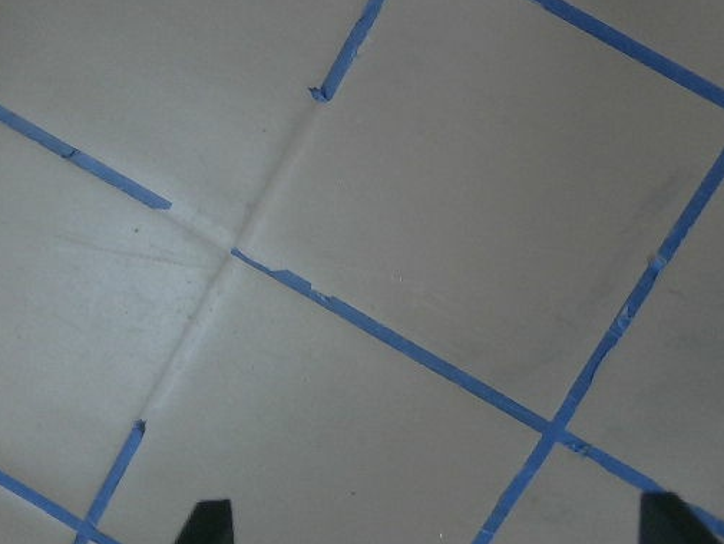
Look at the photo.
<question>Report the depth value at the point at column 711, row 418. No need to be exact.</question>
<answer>43 centimetres or so.</answer>
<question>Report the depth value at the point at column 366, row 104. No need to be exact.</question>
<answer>44 centimetres or so.</answer>
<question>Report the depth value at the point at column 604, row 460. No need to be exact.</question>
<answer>44 centimetres or so.</answer>
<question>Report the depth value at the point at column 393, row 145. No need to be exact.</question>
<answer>44 centimetres or so.</answer>
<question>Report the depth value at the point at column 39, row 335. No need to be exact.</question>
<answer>48 centimetres or so.</answer>
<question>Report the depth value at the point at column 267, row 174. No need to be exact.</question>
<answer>45 centimetres or so.</answer>
